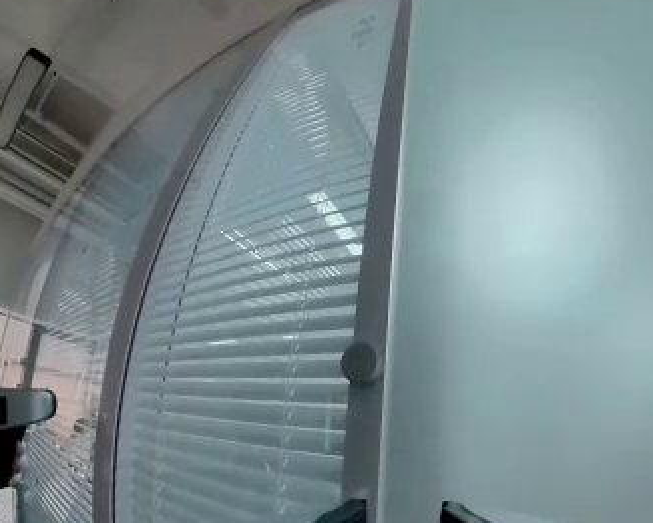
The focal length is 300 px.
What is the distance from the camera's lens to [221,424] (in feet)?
0.96

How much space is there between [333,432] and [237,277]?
231 millimetres

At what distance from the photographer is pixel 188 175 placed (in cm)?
59.7

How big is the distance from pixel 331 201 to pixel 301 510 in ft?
1.03

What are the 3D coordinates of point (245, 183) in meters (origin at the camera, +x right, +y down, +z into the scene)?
(-0.123, -0.120, 0.484)

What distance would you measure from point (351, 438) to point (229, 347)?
194mm

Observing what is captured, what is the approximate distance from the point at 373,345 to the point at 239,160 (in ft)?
1.43

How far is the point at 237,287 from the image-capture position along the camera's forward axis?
1.231 feet

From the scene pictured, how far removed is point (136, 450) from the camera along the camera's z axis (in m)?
0.36

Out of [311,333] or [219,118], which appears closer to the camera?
[311,333]

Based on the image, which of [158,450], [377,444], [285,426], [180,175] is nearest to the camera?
[377,444]

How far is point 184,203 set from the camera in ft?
1.84

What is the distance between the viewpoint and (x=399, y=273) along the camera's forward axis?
0.26 metres

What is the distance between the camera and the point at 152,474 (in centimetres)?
32.7

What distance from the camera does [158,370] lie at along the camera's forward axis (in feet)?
1.31

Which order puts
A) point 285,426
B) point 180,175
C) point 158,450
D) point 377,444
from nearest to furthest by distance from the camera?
point 377,444, point 285,426, point 158,450, point 180,175

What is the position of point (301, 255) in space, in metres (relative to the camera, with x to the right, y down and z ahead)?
(-0.027, -0.007, 0.337)

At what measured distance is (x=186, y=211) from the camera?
54.7 centimetres

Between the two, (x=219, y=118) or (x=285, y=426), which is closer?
(x=285, y=426)

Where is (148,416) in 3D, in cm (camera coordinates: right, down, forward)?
(-26.4, 19.7, 37.5)

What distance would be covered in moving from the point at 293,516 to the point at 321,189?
1.135 ft

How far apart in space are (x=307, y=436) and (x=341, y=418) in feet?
0.13

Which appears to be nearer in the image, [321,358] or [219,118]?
[321,358]
